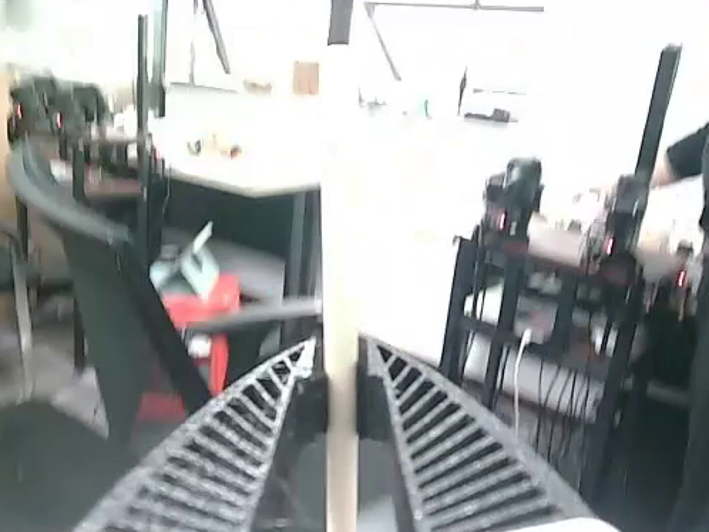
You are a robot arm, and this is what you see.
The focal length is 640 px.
What depth would a depth sensor at the camera report for the spot at pixel (181, 20)?
It's roughly 256 cm from the lens.

i need the depth for the spot at pixel (536, 296)
100 cm, roughly.

Is the spot at pixel (605, 17) nearer the camera than the spot at pixel (113, 7) is? (Y/N)
Y

Quick one: depth of the spot at pixel (447, 508)?
Maybe 9 cm.

farther from camera: the spot at pixel (69, 57) or the spot at pixel (667, 282)?
The spot at pixel (69, 57) is the farther one.

